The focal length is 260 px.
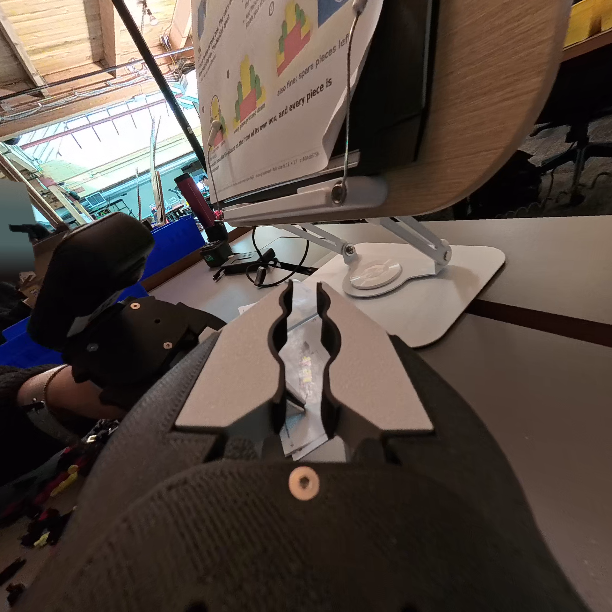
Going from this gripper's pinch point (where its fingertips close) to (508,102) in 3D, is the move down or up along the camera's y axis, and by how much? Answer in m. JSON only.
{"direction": "up", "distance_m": 0.059}

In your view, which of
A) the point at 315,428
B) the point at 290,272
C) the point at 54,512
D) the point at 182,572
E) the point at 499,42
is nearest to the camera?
the point at 182,572

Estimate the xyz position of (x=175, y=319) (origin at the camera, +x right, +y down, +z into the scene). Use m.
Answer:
(-0.101, 0.010, 0.199)

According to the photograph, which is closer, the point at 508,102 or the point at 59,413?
the point at 508,102

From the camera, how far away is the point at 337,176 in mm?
154

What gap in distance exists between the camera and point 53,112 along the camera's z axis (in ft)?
14.982

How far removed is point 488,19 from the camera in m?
0.091

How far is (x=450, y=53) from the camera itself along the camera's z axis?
10.2 cm

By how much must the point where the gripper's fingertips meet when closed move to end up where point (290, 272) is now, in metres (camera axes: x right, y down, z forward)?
(-0.027, -0.046, 0.301)

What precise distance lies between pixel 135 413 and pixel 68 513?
0.823ft

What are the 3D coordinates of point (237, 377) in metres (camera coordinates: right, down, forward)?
(-0.020, 0.021, 0.077)

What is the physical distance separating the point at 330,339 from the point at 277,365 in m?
0.031

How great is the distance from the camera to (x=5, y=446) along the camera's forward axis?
8.11 inches

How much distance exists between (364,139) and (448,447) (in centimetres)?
14.2

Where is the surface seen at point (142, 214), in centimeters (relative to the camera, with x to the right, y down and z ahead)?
(-294.9, -165.2, 464.4)

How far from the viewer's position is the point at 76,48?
408.3 cm

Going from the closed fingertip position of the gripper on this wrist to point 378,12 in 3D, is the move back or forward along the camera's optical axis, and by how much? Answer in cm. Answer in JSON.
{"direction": "back", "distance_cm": 4.3}

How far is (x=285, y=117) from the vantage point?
177mm

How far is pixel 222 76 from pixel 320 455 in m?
0.344

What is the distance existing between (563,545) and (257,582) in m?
0.143

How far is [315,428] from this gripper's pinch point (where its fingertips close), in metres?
0.114

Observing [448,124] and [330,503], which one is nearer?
[330,503]

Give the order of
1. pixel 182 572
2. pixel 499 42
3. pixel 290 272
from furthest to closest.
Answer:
pixel 290 272 → pixel 499 42 → pixel 182 572

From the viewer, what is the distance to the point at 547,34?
0.081m

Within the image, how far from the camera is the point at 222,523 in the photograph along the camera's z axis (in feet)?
0.146

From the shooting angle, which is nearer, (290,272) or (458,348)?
(458,348)
